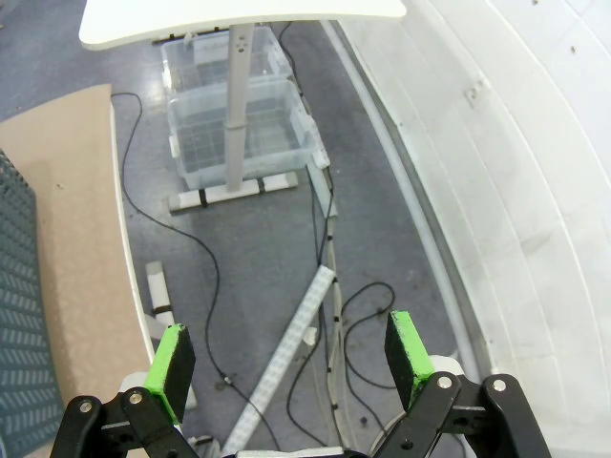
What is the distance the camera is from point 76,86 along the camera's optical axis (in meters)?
1.340

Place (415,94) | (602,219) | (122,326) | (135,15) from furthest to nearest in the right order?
(415,94)
(602,219)
(135,15)
(122,326)

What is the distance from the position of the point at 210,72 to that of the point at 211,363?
128.4cm

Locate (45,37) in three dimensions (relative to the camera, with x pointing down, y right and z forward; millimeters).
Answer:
(-1239, -1593, 1415)

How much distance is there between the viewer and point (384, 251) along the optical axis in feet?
4.440

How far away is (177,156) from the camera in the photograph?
116.9 centimetres

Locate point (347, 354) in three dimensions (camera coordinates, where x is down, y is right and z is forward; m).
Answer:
(0.412, 0.149, 1.198)

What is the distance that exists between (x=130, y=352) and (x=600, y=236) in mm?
1016

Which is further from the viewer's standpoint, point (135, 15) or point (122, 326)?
point (135, 15)

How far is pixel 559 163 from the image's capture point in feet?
2.483

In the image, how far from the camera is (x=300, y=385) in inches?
44.63

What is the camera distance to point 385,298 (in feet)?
4.239

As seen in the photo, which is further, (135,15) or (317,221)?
(317,221)

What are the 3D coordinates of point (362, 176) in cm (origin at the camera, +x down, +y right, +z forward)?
(-26.5, 24.0, 144.2)

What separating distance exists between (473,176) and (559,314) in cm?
56.3

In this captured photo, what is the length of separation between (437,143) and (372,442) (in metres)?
1.158

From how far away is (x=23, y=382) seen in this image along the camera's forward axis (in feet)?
0.653

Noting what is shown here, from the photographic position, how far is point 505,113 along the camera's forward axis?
2.932 ft

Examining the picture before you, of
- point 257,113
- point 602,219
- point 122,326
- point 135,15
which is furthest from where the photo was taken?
point 257,113

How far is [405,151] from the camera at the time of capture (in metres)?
1.470

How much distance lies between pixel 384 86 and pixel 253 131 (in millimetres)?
643

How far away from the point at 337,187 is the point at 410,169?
0.345 meters

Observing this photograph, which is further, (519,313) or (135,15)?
(519,313)
